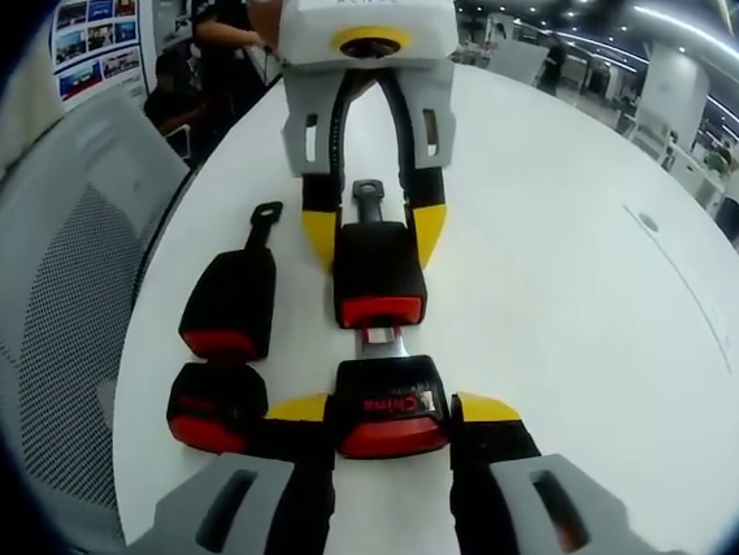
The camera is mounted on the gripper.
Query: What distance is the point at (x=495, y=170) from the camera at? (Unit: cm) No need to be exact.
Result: around 29 centimeters
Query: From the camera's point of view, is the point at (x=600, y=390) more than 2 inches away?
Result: yes
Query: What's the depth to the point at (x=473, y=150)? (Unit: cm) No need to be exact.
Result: around 32 centimeters
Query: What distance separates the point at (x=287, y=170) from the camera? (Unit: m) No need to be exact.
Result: around 0.29 meters
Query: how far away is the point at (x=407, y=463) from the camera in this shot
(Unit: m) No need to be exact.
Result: around 0.11 meters
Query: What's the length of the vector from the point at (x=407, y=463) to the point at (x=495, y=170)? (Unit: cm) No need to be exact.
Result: around 31 centimeters
